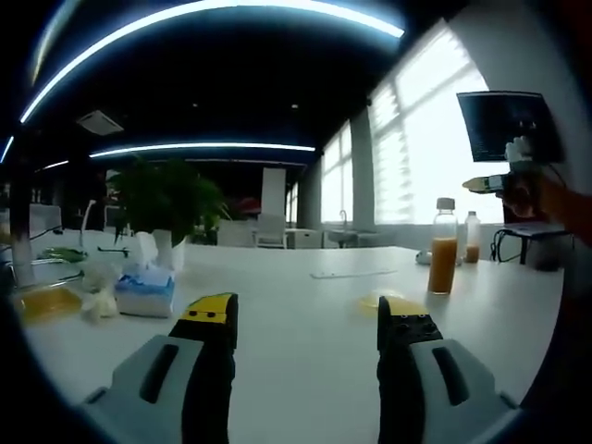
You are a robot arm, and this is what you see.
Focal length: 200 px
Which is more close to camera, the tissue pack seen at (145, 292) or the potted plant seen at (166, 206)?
Between the potted plant seen at (166, 206) and the tissue pack seen at (145, 292), the nearer to the camera turns out to be the tissue pack.
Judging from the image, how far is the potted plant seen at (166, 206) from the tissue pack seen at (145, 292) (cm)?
The potted plant seen at (166, 206) and the tissue pack seen at (145, 292) sit about 21.5 centimeters from each other.
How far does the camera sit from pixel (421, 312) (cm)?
Along the camera's viewing axis, pixel (421, 312) is 7.7 centimeters out.
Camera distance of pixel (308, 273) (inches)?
The distance between the lens and pixel (308, 273) is 23.6 inches.
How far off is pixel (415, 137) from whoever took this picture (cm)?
In this image, the depth of pixel (415, 137) is roughly 157.2 centimeters.
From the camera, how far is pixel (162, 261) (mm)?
The z-distance from the camera to pixel (162, 261) is 394 millimeters.
